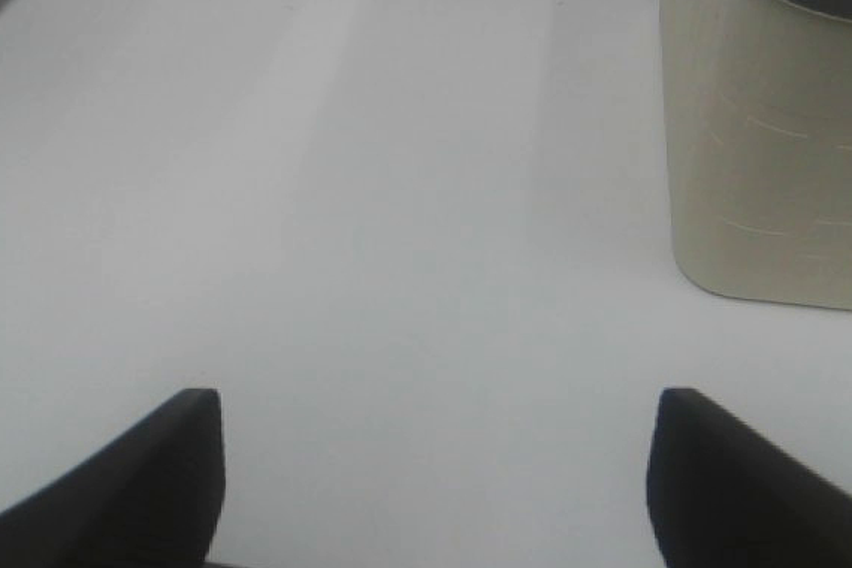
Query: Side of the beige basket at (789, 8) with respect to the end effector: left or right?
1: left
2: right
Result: 2
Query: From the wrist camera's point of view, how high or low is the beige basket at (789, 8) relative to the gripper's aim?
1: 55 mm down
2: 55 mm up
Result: 2
